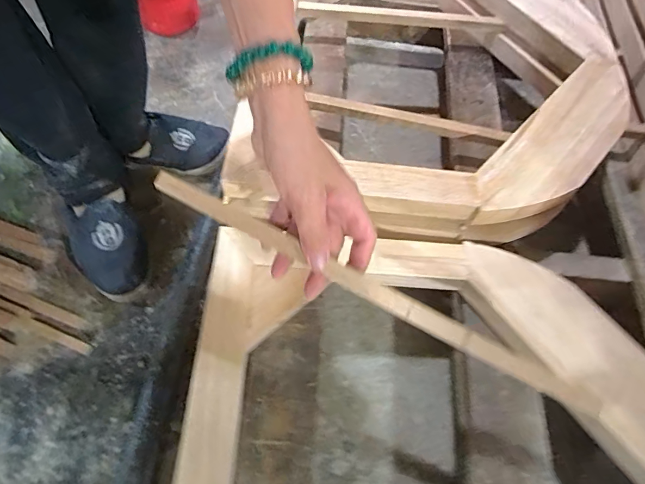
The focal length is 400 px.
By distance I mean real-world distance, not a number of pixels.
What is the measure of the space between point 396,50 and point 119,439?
2.570ft

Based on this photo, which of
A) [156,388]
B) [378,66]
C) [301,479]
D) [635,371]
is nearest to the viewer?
[301,479]

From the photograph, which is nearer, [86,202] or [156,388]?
[156,388]

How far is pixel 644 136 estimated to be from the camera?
1.769ft

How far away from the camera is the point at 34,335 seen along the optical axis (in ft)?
1.696

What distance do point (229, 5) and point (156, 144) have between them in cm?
38.3

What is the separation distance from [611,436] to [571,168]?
278mm

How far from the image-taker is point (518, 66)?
24.47 inches

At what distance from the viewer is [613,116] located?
50.5cm

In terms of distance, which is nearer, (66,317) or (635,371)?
(635,371)

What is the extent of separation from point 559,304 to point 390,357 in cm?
20.9

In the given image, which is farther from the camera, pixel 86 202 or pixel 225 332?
pixel 86 202

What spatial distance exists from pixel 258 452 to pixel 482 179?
0.360 meters

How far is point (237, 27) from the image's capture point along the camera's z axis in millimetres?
275

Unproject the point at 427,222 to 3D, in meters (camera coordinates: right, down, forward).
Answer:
(0.120, -0.023, 0.463)

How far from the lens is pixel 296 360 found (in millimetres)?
413

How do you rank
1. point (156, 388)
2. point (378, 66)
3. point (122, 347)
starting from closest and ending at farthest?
point (156, 388) → point (122, 347) → point (378, 66)

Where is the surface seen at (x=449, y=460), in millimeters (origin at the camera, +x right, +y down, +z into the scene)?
(150, 258, 479)

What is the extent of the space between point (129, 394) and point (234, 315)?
0.683 ft

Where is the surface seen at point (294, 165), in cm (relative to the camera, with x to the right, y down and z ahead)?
(-1.9, -5.3, 28.0)

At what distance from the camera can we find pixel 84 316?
532mm

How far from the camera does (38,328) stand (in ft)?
1.705

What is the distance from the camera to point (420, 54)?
787 millimetres
